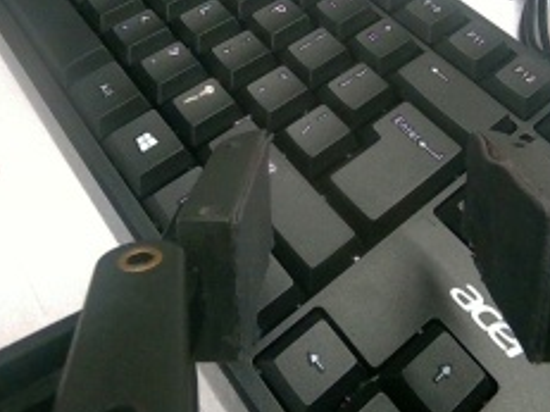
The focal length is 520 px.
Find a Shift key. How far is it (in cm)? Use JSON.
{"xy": [384, 184], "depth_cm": 13.3}
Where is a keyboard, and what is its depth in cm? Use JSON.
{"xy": [205, 15], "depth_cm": 16.6}
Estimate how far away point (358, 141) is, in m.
0.146
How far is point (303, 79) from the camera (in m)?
0.156
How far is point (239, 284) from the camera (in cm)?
7.5
